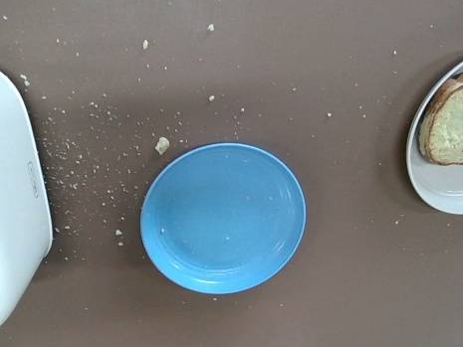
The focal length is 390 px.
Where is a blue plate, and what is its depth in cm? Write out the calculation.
Pixel: (223, 219)
Edges: (141, 218), (305, 218)
Span in the image = 305 - 141 = 164 px
Physical span ~ 19.5 cm
Depth = focal length * physical span / span in the image = 390 * 19.5 / 164 = 46.4 cm
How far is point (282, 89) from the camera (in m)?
0.42
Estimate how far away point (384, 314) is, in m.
0.58
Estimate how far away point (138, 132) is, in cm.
42.8
